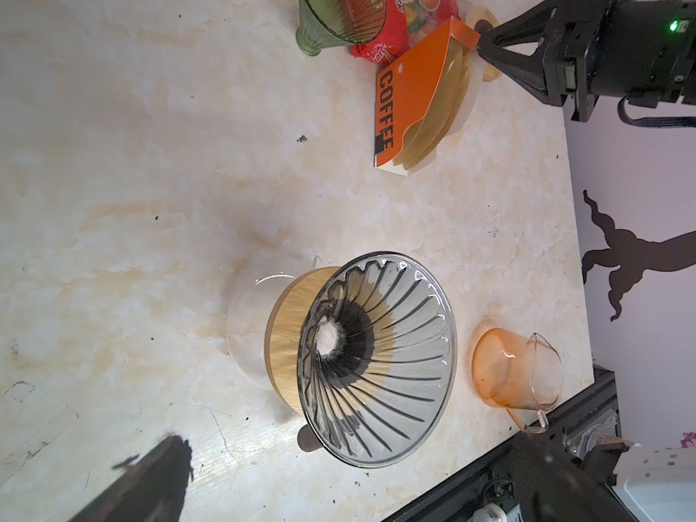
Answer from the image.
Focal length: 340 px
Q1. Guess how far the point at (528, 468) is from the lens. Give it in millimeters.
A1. Roughly 87mm.

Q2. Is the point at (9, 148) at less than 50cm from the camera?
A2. Yep.

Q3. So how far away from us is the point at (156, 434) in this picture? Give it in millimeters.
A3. Roughly 283mm.

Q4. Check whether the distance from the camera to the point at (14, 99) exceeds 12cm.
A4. Yep.

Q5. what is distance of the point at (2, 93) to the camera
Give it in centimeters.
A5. Roughly 25cm.

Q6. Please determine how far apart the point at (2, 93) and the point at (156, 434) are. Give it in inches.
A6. Roughly 10in.

